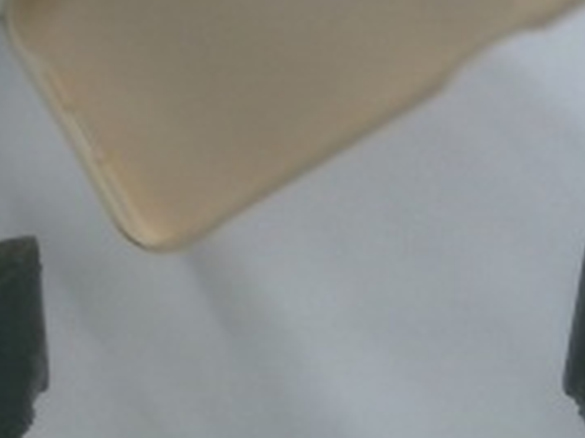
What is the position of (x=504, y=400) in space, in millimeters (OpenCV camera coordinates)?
(65, 56, 221)

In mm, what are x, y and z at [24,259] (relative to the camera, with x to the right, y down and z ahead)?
(-33, 5, 86)

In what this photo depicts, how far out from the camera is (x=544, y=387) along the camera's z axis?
226 mm

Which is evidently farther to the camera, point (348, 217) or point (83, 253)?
point (348, 217)

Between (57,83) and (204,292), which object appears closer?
(57,83)

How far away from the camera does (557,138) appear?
302 millimetres

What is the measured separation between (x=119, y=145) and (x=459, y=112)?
0.167 metres

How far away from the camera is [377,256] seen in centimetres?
24.8

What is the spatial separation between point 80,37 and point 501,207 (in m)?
0.166

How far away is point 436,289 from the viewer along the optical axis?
244 millimetres

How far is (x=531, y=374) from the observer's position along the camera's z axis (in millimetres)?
228

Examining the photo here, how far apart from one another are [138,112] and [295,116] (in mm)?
45

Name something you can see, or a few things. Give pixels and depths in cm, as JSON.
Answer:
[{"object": "case", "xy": [289, 17], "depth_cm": 16.5}]

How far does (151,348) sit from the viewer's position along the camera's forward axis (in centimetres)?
21.2

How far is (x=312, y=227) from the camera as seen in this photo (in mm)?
252

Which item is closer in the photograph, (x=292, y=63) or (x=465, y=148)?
(x=292, y=63)

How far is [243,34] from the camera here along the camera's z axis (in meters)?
0.170

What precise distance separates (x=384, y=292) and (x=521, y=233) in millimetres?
62
